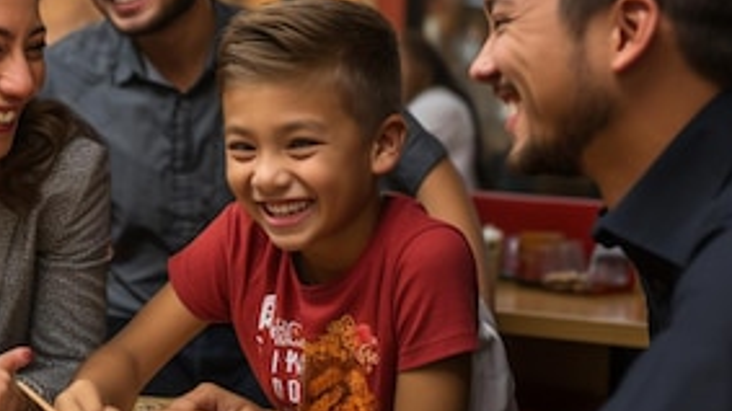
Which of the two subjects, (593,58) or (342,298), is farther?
(342,298)

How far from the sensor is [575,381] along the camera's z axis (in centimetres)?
277

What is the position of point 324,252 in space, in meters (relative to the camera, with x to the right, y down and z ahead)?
(-0.05, 0.06, 1.55)

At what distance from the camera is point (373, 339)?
1457mm

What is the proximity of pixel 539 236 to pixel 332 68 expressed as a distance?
5.99ft

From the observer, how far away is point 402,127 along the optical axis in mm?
1572

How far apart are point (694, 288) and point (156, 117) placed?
61.2 inches

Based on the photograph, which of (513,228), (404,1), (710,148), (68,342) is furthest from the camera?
(404,1)

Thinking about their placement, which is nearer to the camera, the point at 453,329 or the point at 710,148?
the point at 710,148

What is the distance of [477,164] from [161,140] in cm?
243

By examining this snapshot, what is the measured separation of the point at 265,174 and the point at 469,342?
0.32 m

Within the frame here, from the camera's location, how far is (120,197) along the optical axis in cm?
236

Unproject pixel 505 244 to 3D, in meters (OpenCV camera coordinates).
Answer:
(0.37, 0.10, 3.27)

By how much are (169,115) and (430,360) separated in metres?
1.17

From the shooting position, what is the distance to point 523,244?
3.22 m

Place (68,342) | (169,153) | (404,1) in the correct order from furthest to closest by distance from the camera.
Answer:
(404,1) > (169,153) > (68,342)

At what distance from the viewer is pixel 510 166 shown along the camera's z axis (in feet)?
4.13

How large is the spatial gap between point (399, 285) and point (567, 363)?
1.38 meters

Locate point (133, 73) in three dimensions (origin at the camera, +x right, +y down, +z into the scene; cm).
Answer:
(-47, -27, 241)

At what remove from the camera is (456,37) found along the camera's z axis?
6664mm

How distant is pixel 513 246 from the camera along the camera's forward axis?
3.23m

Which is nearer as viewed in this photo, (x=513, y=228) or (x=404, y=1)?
(x=513, y=228)

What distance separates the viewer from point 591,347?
2.69 meters
